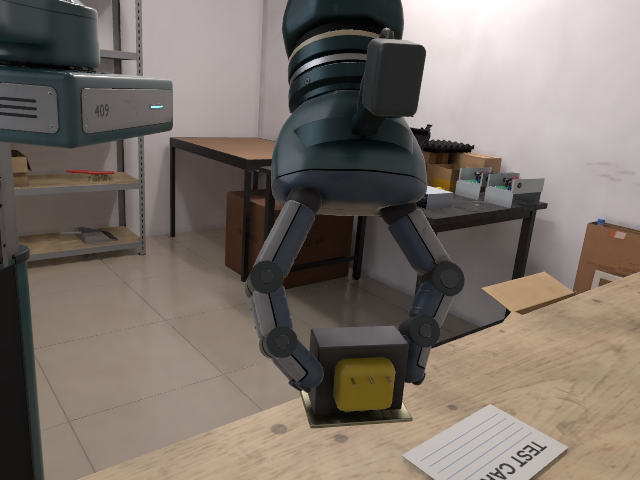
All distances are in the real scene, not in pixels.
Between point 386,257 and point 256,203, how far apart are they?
0.90m

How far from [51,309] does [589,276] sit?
8.377 feet

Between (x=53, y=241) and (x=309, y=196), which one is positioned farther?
(x=53, y=241)

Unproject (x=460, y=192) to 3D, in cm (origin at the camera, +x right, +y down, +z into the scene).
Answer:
(64.7, -21.9, 243.6)

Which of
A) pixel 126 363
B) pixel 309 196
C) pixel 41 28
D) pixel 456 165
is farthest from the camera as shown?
pixel 456 165

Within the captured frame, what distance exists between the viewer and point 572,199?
2392 mm

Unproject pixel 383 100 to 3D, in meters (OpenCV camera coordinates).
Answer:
(0.023, -0.050, 0.191)

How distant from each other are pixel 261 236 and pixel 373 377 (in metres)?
2.90

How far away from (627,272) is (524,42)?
1.15 meters

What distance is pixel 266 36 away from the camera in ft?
13.51

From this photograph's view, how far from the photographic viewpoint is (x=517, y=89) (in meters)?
2.54

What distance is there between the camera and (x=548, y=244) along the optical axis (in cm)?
250.6

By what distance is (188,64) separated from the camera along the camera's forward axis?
3.86 meters

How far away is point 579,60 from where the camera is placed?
2298 millimetres

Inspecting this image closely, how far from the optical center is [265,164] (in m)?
3.11

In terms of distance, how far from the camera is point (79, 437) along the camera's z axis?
176.4cm

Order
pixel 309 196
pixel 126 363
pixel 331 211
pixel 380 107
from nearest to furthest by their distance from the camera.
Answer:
1. pixel 380 107
2. pixel 309 196
3. pixel 331 211
4. pixel 126 363

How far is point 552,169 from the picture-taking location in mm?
2448

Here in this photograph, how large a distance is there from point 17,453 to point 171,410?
1.13 meters

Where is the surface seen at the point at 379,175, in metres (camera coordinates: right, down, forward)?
(0.028, -0.030, 0.245)

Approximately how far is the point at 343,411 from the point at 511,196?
2153 millimetres

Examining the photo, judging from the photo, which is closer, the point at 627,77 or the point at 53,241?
the point at 627,77

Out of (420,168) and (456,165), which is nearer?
(420,168)
